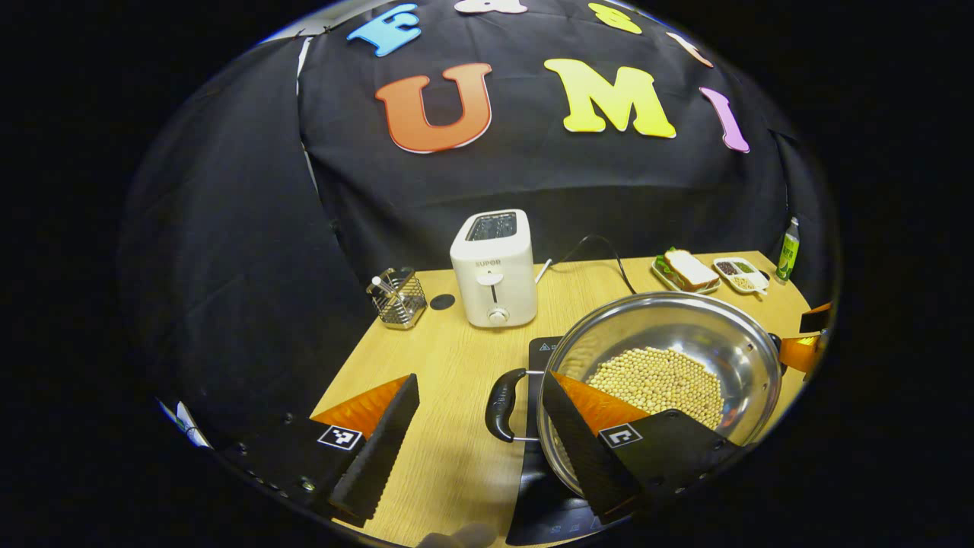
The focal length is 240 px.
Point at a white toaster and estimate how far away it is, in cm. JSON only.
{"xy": [494, 266], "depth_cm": 31.0}
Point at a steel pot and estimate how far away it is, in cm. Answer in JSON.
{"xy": [685, 319], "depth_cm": 21.1}
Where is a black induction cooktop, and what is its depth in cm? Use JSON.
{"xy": [542, 348], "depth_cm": 27.6}
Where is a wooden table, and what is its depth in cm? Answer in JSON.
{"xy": [449, 358], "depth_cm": 33.8}
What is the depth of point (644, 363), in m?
0.213
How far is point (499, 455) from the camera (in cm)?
19.1
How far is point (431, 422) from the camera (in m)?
0.240
